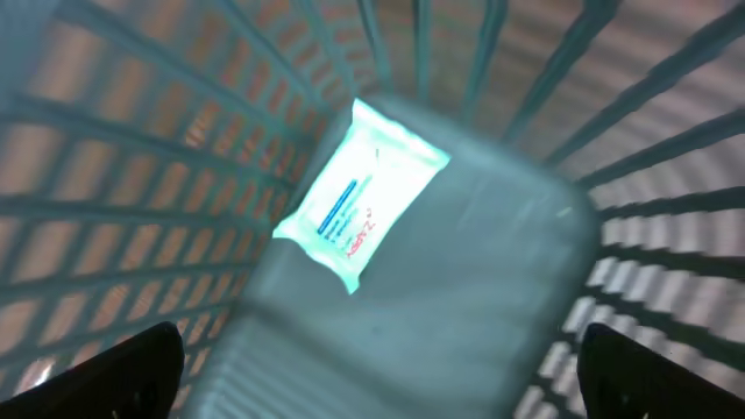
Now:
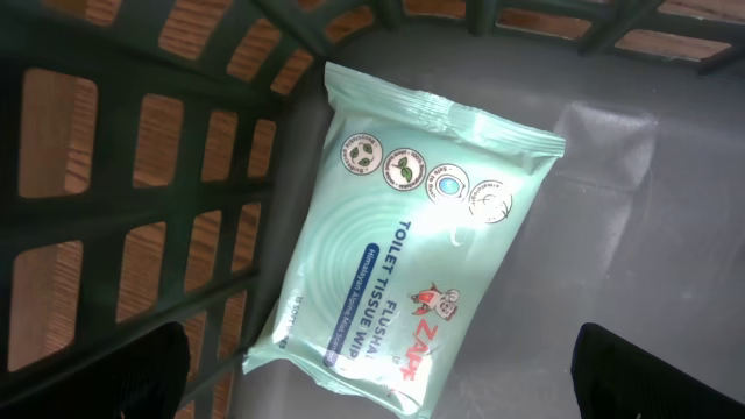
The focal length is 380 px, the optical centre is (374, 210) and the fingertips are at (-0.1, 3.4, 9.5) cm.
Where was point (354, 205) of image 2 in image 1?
[351, 162]
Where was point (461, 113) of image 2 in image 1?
[410, 136]
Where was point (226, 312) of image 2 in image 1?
[276, 202]
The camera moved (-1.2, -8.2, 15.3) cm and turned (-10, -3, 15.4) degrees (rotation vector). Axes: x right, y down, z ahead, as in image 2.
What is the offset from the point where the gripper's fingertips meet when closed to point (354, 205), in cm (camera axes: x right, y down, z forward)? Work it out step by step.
Match in image 1: (351, 162)
Lens distortion: small
Corrected for the turn = (351, 162) rotated by (10, 3, -15.4) degrees = (349, 99)
Disparity in y = 99 - 205 = -106 px
Pixels from centre = 99 - 210 = -111 px
Depth = (focal length * move down - pixels from centre * move ahead) / disparity = (380 * (-8.2) - (-111) * 15.3) / (-106) = (-3116 - (-1698.3)) / (-106) = -1417.7 / (-106) = 13.4 cm
Right of the camera = (x - centre x) * depth / focal length = (354 - 374) * 13.4 / 380 = -0.7 cm
Down from the camera = (y - centre y) * depth / focal length = (205 - 210) * 13.4 / 380 = -0.2 cm
From the fingertips = (right, down, depth) - fingertips = (-0.7, -0.2, 13.4) - (-0.1, 3.4, 9.5) = (-0.6, -3.6, 3.9) cm
Would the fingertips close on that exact spot? no
